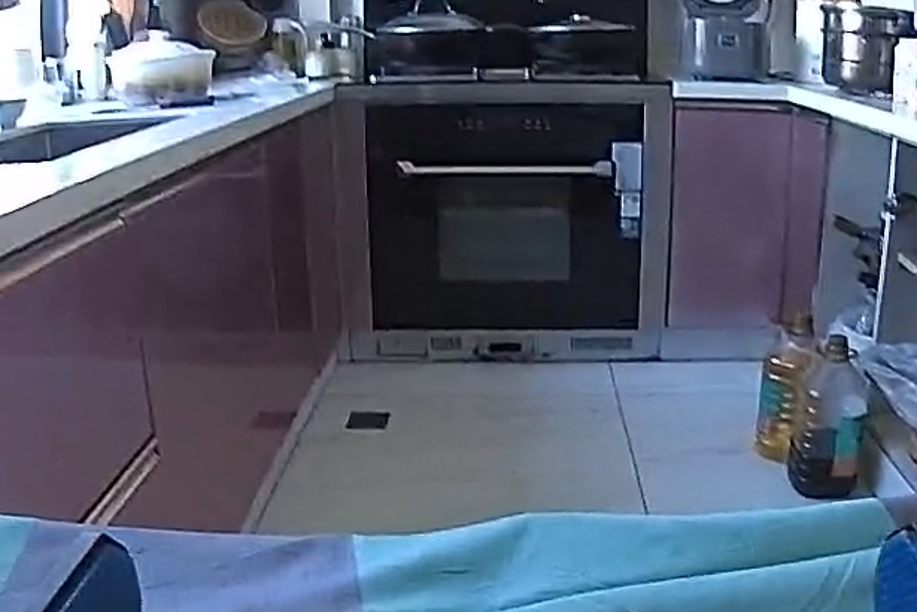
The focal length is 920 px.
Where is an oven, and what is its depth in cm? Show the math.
Pixel: (515, 211)
Edge pixels: (367, 221), (665, 221)
Span in pixels = 665 − 367 = 298 px
True span ≈ 78.7 cm
Distance = focal length × true span / span in pixels = 920 × 78.7 / 298 = 243.0 cm
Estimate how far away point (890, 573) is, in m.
0.110
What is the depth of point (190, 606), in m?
0.365
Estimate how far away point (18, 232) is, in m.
0.826
